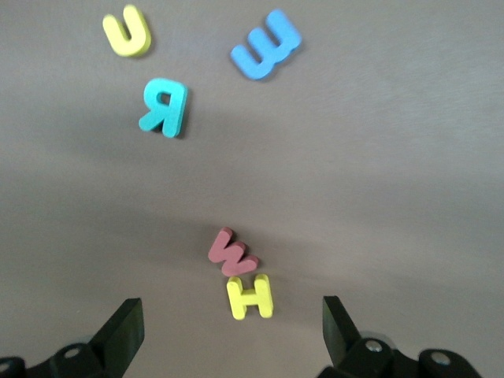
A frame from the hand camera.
Q1. left or right: which way should the yellow u-shaped letter seen at (x=130, y=46) move to be centred horizontally in the shot?
A1. Right

Q2. The yellow u-shaped letter seen at (x=130, y=46) is where the blue m-shaped letter seen at (x=265, y=44) has to end up. Which way does it move, left or right?
A2. Left

